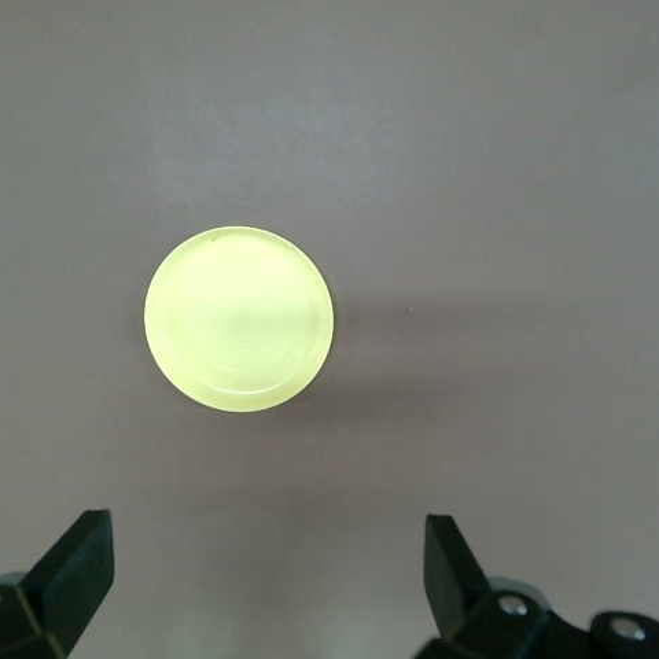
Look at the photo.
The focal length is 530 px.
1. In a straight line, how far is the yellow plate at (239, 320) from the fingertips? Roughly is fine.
Roughly 39 centimeters.
